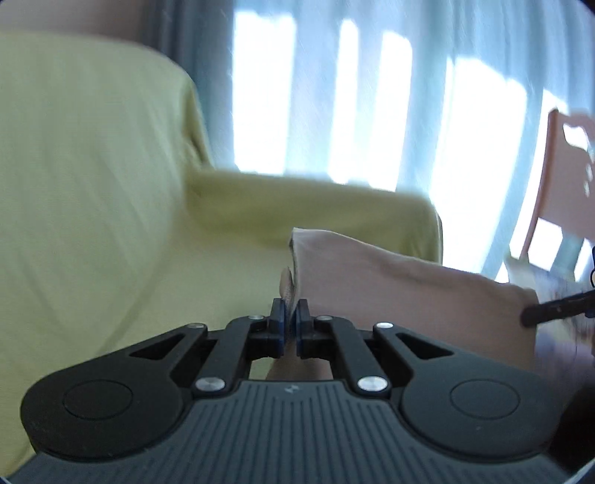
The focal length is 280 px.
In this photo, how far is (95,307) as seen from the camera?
28.6 cm

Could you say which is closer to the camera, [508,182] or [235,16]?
[235,16]

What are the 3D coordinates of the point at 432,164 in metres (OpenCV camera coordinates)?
(0.383, -0.218, 0.677)

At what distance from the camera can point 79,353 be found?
0.245 m

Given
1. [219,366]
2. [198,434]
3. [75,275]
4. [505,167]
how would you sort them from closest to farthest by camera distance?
[198,434] < [219,366] < [75,275] < [505,167]

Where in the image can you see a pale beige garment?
[402,283]

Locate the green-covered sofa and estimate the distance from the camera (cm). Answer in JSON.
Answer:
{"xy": [93, 224], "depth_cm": 28.6}

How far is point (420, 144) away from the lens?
0.662 m

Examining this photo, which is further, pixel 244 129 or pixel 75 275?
pixel 244 129

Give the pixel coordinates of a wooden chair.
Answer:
(562, 168)

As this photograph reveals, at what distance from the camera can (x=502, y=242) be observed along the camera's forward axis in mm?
753

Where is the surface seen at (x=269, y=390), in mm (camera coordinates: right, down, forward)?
(-5, 34, 60)

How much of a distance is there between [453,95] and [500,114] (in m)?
0.173

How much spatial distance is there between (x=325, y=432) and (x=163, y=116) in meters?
0.557

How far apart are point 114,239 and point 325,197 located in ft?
1.392

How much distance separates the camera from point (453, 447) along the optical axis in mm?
36

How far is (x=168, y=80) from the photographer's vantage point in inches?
17.99

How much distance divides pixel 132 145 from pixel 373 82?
0.580m

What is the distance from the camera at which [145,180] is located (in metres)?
0.416

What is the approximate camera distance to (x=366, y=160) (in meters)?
0.704
